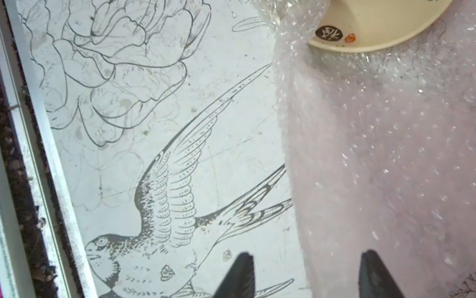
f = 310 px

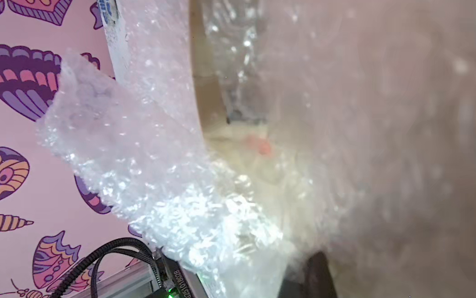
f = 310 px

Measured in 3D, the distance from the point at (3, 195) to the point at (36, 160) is 0.064 m.
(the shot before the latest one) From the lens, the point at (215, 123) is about 0.215 m away.
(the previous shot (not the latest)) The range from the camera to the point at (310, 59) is 0.201 m.
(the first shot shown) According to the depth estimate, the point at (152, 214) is 0.220 m from the camera.
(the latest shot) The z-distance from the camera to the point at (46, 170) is 0.604 m.
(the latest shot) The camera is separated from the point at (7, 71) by 0.512 m.
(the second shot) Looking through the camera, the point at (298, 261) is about 0.093 m away.
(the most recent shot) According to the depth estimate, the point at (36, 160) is 0.590 m from the camera.
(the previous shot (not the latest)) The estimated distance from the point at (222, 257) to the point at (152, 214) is 0.051 m.
